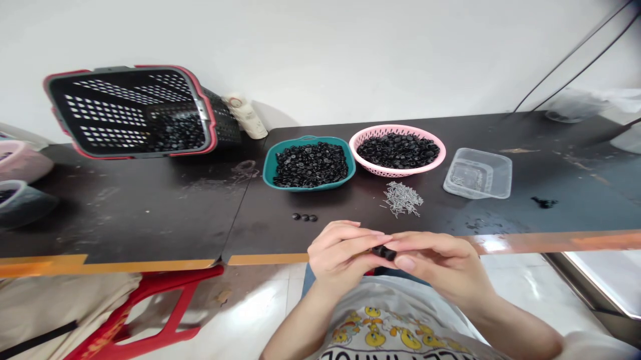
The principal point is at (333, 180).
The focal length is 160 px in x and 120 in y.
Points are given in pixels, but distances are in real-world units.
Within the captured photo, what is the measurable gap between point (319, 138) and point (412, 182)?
298 millimetres

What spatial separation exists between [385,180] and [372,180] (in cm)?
3.5

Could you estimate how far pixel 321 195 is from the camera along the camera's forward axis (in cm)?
42.2

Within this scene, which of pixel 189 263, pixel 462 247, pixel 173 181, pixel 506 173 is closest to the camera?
pixel 462 247

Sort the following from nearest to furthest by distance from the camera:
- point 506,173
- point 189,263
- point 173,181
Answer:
point 189,263
point 506,173
point 173,181

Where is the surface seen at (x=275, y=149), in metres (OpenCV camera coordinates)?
(-0.158, -0.112, 0.428)

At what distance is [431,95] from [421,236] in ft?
2.453

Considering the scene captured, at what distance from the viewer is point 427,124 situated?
2.058ft

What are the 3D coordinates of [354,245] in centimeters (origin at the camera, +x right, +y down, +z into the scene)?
(2.0, 8.2, 15.0)

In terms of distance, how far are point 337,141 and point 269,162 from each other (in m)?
0.194

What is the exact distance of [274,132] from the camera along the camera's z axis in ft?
2.028

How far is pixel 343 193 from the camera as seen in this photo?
419 millimetres

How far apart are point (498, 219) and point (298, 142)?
54.0cm

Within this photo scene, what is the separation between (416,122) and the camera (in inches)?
24.76

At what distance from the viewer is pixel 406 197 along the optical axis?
0.385 metres

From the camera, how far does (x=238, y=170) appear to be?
0.491 m

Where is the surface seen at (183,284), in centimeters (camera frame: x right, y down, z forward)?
(-69.8, 64.2, 73.3)

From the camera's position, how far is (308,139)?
44.5cm

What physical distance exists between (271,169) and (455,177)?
48.3cm

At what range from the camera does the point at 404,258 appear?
13.4 centimetres

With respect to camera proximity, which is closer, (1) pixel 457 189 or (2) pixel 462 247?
(2) pixel 462 247

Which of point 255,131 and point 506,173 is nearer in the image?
point 506,173
